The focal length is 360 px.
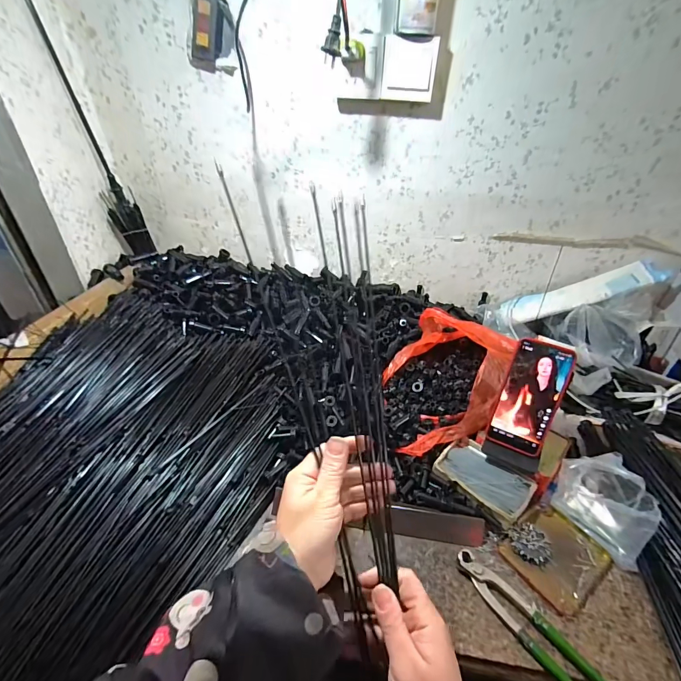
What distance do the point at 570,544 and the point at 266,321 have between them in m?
0.66

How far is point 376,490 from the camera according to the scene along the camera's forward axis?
1.014 ft

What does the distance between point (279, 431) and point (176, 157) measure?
64.8 cm

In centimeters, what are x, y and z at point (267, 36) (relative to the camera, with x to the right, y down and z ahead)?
(-12.9, -54.0, 66.6)

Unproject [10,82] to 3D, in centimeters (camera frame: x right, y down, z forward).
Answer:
(-53.9, -42.1, 62.4)

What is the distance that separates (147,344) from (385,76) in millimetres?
612

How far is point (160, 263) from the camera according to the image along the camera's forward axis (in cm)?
87.5

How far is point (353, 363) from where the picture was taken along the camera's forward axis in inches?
26.80

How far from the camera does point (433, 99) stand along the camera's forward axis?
67.4 centimetres

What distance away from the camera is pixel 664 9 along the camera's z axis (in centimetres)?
55.4

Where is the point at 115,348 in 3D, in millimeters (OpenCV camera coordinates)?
(-370, 15, 608)

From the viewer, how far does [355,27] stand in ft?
2.06

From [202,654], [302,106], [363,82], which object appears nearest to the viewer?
[202,654]

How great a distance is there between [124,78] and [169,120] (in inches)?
4.06

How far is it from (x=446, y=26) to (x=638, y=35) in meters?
0.30

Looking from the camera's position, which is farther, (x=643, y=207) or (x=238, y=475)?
(x=643, y=207)

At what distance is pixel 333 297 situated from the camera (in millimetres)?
835

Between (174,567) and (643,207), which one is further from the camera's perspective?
(643,207)

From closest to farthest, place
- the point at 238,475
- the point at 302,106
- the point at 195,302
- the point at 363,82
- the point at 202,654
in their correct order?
the point at 202,654, the point at 238,475, the point at 363,82, the point at 302,106, the point at 195,302

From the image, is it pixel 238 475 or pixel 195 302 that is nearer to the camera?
pixel 238 475

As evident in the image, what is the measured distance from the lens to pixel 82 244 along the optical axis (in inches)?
31.28

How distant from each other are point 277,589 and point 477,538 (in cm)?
34.7

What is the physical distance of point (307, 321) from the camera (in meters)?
0.80
